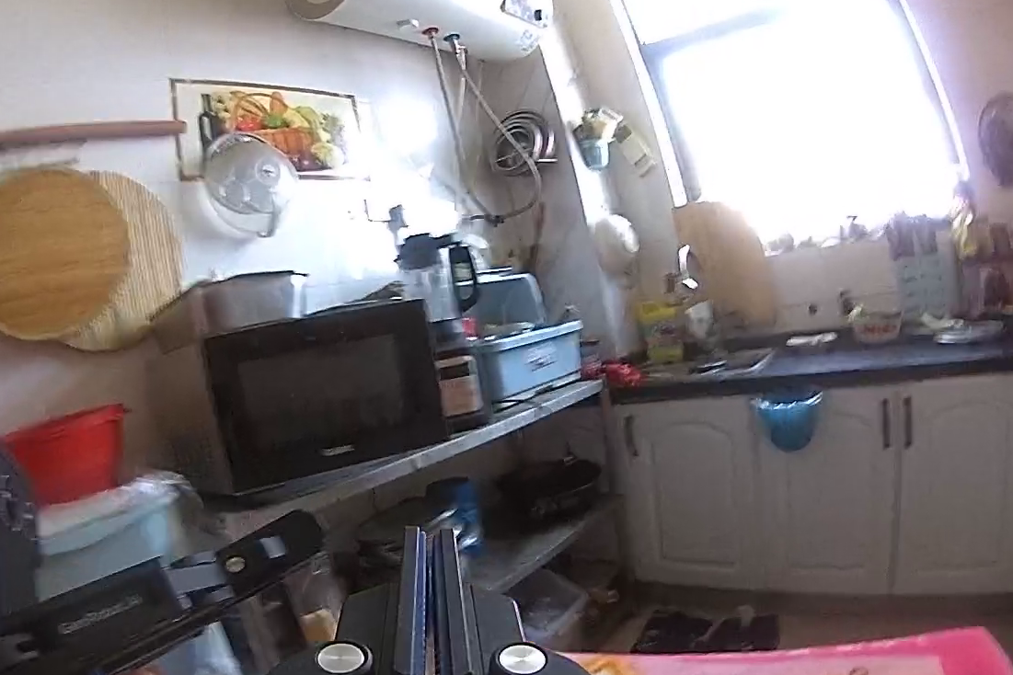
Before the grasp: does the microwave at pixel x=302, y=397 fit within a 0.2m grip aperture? No.
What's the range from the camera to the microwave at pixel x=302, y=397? I'd estimate 89.0cm.
